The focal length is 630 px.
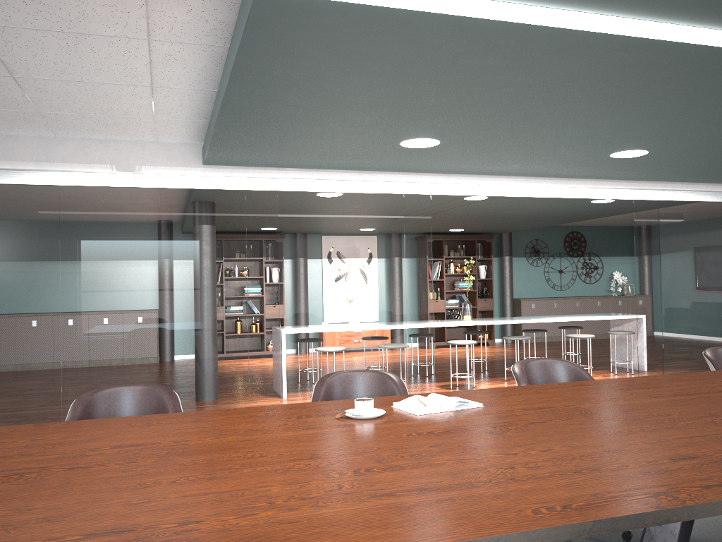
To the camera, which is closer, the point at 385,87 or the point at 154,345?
the point at 385,87

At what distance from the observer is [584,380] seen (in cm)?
308

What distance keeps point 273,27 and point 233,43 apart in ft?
1.33

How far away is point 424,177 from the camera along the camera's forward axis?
16.5 ft

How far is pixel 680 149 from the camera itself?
4295 millimetres

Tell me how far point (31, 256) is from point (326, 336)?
214 centimetres

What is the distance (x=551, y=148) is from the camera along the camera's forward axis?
13.7 feet

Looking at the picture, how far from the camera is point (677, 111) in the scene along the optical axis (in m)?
3.30

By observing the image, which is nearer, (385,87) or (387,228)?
(385,87)

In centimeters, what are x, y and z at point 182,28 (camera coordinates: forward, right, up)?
(250, -71, 97)

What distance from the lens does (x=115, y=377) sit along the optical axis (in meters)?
4.38

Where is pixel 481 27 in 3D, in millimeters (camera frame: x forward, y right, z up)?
(2156, 415, 838)

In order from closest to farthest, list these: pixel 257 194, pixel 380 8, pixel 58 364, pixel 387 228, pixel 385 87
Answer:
pixel 380 8
pixel 385 87
pixel 58 364
pixel 257 194
pixel 387 228

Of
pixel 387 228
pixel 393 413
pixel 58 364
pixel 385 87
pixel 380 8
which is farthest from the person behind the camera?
pixel 387 228

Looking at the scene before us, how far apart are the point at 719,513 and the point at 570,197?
4.54m

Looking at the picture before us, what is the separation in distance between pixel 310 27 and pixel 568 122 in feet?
6.23

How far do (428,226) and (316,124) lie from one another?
76.5 inches

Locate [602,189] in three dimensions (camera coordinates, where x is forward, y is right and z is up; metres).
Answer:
(5.61, 2.17, 0.73)

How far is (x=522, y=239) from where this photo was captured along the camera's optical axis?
12053mm

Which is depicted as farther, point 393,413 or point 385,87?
point 385,87

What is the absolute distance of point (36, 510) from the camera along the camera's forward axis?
129 centimetres

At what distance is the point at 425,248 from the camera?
16.8 ft

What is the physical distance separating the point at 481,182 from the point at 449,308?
19.7 ft
